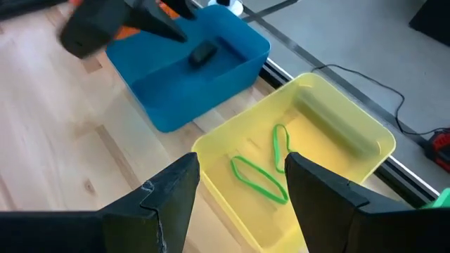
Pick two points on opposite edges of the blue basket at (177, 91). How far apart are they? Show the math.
Real size ≈ 19.0 cm
Edge pixels: (133, 93), (247, 25)
Apparent size = sqrt((247 - 133)^2 + (93 - 25)^2) = 133 px
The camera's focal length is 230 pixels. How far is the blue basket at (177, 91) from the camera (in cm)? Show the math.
Depth = focal length * real size / apparent size = 230 * 19.0 / 133 = 32.9 cm
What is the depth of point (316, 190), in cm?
7.8
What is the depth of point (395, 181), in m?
0.267
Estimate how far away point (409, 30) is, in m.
1.892
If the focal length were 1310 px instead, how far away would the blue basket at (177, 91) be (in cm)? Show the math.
Depth = focal length * real size / apparent size = 1310 * 19.0 / 133 = 187.1 cm
